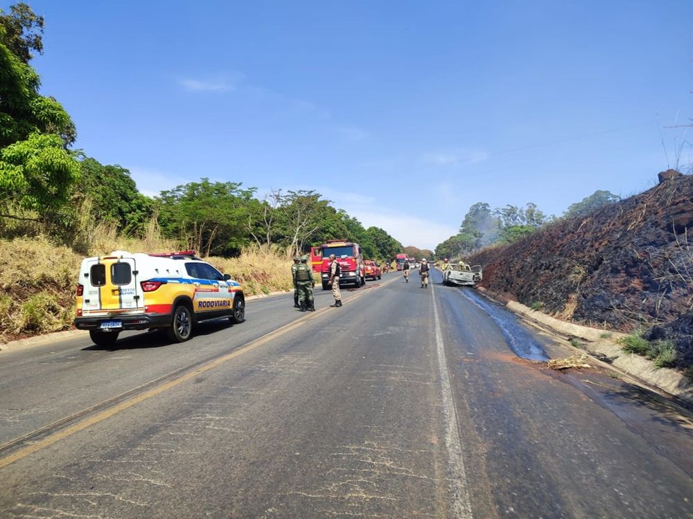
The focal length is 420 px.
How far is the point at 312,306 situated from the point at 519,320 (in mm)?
6807

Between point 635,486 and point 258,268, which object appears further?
point 258,268

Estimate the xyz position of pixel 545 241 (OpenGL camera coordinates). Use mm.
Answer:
(10395, 925, -22203)

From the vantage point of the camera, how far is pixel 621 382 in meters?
6.40

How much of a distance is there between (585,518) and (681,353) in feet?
16.2

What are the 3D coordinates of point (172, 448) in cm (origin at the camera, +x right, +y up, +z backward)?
(-153, -167, -375)

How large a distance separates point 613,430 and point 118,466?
4.75 meters

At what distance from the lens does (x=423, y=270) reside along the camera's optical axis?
95.3ft

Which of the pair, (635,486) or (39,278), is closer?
(635,486)

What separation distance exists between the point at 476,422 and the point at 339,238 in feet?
198

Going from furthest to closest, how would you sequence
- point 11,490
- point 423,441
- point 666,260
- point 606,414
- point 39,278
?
point 39,278
point 666,260
point 606,414
point 423,441
point 11,490

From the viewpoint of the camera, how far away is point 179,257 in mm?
9758

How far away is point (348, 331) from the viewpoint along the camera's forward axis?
397 inches

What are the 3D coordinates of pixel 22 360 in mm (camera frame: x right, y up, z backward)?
(-5983, -1875, -7832)

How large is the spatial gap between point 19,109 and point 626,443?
53.8ft

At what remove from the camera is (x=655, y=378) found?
637cm

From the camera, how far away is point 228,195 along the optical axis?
4119 cm

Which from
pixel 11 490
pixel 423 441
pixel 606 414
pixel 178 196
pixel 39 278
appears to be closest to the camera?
pixel 11 490

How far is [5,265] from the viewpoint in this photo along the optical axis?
11.4 meters

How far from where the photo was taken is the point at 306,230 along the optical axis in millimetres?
52094

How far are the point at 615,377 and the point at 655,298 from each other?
11.8 ft

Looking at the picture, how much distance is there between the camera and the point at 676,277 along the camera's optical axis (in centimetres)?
899

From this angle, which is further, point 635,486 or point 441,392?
point 441,392
